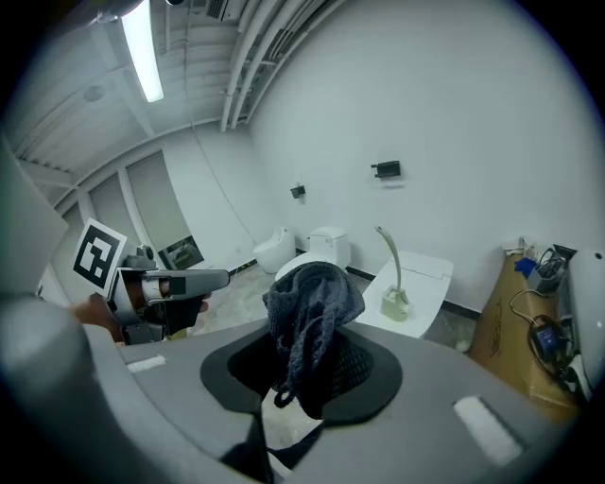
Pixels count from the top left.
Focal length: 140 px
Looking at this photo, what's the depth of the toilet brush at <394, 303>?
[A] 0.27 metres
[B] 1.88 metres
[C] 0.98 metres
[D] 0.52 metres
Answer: D
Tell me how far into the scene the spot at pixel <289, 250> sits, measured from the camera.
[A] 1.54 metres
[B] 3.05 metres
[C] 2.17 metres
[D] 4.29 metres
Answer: C
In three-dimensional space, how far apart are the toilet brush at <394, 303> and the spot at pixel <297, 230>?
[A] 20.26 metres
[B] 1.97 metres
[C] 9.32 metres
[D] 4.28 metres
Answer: B
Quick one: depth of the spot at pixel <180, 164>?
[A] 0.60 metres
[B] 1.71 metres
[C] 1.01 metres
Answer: B
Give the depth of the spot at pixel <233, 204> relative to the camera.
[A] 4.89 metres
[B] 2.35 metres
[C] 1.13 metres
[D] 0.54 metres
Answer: B
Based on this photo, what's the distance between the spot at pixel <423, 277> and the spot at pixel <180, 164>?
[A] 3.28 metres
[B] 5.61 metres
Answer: A
